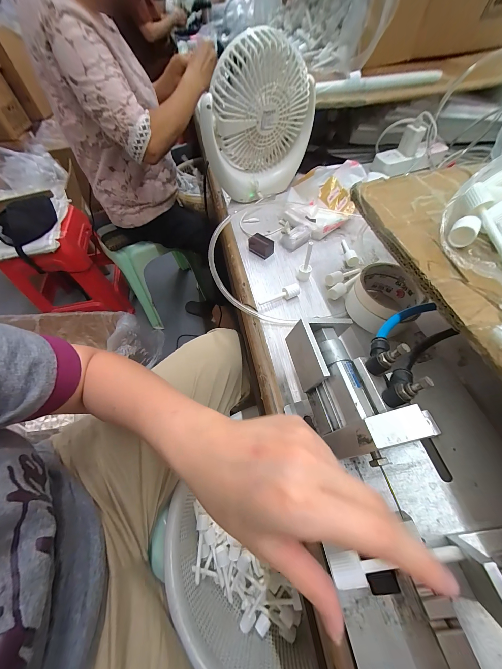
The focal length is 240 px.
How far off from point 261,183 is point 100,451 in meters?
0.534

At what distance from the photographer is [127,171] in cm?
66.3

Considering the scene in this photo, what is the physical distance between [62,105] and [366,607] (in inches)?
38.20

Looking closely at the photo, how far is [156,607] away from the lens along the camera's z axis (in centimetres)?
28.4

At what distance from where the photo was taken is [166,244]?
2.792ft

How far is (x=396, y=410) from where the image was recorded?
162 millimetres

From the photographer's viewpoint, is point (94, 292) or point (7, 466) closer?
point (7, 466)

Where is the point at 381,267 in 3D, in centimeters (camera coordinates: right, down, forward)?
(17.8, -9.1, 32.7)

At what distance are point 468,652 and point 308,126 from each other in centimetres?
62.9

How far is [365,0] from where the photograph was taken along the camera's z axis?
1.532ft

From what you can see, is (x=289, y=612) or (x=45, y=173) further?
(x=45, y=173)

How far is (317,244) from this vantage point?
1.392 ft

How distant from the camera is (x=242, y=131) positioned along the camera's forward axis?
40.0 cm

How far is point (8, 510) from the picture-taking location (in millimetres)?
171

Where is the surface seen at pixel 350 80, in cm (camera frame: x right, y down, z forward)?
(18.8, -47.7, 45.6)

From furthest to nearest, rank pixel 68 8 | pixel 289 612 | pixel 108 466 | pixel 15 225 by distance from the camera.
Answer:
pixel 15 225, pixel 68 8, pixel 289 612, pixel 108 466

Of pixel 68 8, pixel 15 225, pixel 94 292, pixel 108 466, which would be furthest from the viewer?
pixel 94 292

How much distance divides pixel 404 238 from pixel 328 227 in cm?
21.8

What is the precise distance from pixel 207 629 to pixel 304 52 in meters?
1.157

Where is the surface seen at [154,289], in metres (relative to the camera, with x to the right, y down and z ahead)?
(-0.536, -0.252, 1.326)

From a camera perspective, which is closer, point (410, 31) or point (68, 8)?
point (68, 8)

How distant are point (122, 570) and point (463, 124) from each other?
0.990 m

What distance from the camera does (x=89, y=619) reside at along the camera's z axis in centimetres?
23.1
